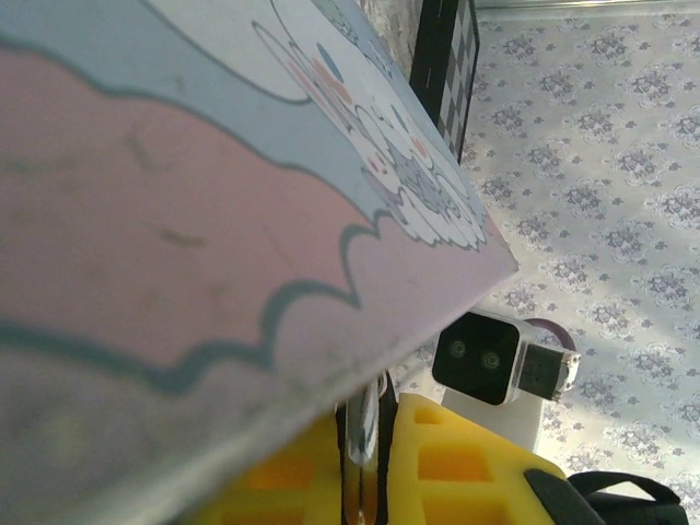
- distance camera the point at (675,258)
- approx. 61.4 centimetres
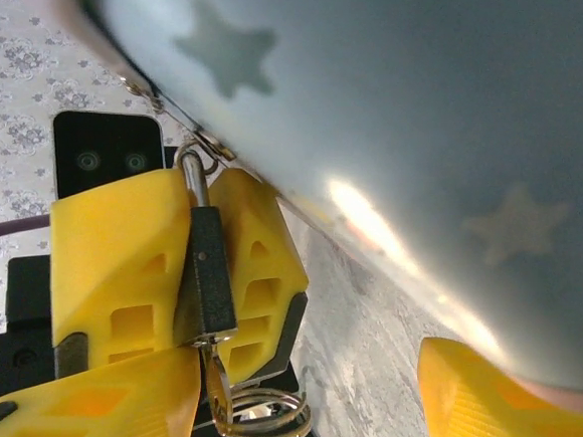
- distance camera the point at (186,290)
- approx. 8.7 centimetres
